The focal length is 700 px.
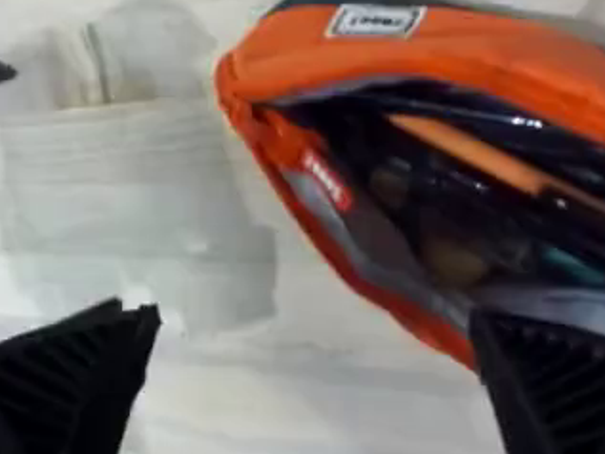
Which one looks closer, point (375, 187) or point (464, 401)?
point (375, 187)

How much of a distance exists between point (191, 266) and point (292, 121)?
0.178 metres

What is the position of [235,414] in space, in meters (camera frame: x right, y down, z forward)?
(-0.040, 0.114, 0.418)

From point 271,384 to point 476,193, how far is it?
0.583 feet

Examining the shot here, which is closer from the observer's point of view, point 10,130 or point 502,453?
point 502,453

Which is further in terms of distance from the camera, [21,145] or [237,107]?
[21,145]

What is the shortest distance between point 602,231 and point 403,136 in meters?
0.088

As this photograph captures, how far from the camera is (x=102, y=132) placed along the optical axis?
0.414 metres

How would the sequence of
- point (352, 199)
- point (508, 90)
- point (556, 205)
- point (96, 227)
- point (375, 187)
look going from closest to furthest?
point (508, 90), point (352, 199), point (556, 205), point (375, 187), point (96, 227)

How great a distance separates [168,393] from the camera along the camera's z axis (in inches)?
17.27

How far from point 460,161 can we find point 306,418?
0.186 meters

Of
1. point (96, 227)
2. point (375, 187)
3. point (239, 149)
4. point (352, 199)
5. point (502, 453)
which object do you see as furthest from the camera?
point (96, 227)

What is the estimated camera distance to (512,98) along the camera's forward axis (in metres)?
0.208

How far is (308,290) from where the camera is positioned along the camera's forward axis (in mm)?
376

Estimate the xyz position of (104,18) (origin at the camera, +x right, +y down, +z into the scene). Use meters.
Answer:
(-0.110, -0.116, 0.395)

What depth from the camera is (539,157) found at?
10.72 inches

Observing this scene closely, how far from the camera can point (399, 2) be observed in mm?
297

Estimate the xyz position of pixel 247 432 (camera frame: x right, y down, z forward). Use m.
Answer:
(-0.034, 0.125, 0.417)

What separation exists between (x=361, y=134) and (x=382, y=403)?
15.1 cm

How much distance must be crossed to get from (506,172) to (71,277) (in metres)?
0.295

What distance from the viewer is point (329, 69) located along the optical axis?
23.9 cm

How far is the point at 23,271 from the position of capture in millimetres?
471

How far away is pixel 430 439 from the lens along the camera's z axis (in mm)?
363
